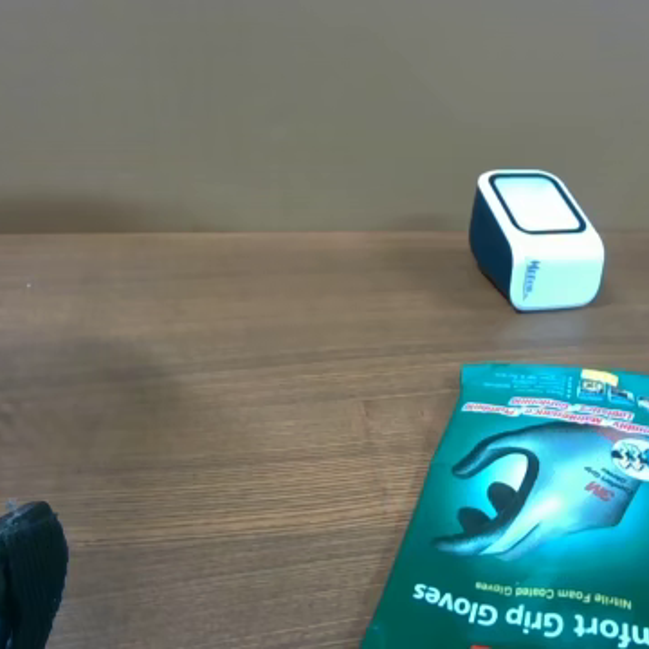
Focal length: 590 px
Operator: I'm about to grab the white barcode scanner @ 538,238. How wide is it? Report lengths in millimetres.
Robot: 120 millimetres
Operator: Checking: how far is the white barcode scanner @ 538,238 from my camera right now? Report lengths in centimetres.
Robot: 48.9 centimetres
